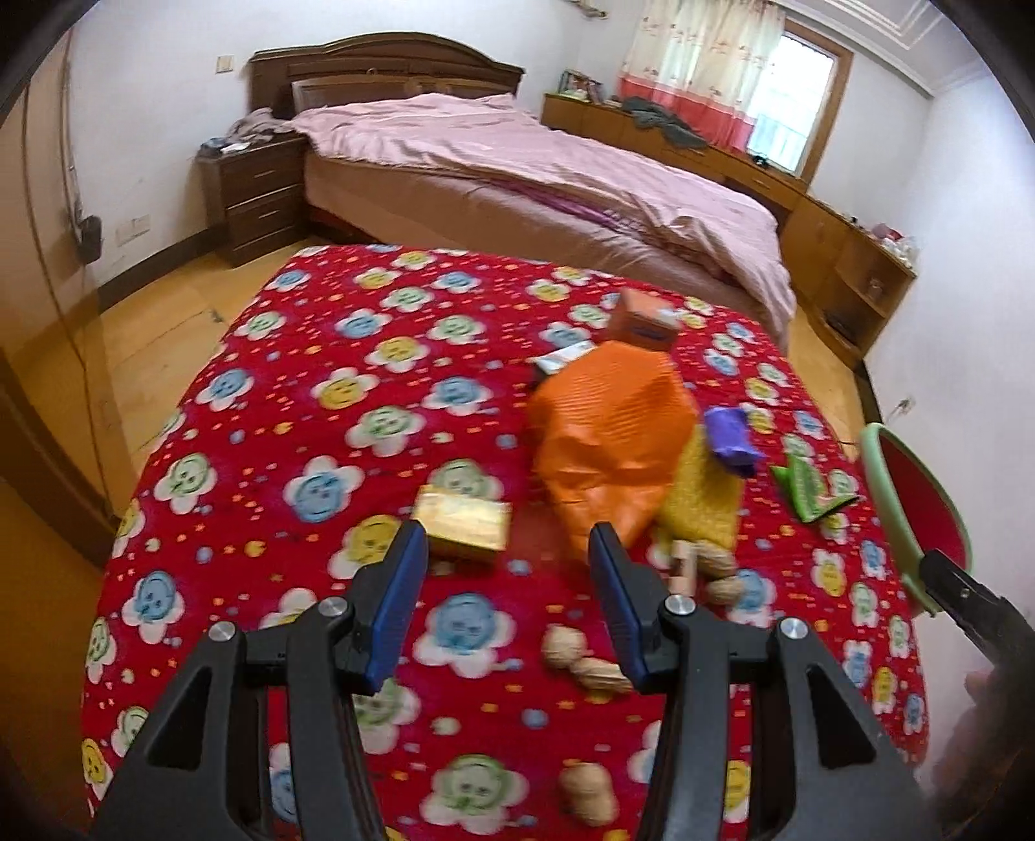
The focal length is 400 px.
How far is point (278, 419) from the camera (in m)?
0.208
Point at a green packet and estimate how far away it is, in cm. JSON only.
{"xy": [812, 486], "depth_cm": 24.4}
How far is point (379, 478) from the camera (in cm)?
19.7
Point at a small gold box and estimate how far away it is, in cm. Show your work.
Pixel: (463, 524)
Endpoints: (411, 514), (507, 537)
Size in pixels = sqrt((507 - 411)^2 + (537 - 514)^2) = 99 px
Physical size ≈ 4.4 cm
Distance from the camera = focal length * physical size / size in pixels = 400 * 4.4 / 99 = 17.8 cm
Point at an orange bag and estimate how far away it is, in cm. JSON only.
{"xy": [609, 427], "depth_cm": 19.4}
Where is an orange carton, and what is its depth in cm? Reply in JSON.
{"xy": [644, 324], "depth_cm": 26.7}
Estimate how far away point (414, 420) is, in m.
0.225
